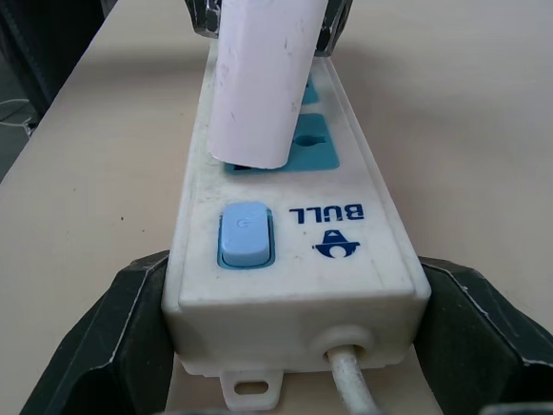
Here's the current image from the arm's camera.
<question>If a horizontal line swept up the image from its bottom edge, which would it touch first, the blue sockets seen at (315, 142) or the long white plastic power strip seen at (293, 258)?</question>
<answer>The long white plastic power strip</answer>
<question>Does a band rising from the image's bottom edge touch the long white plastic power strip seen at (293, 258) before it touches the blue sockets seen at (315, 142)?</question>
<answer>Yes</answer>
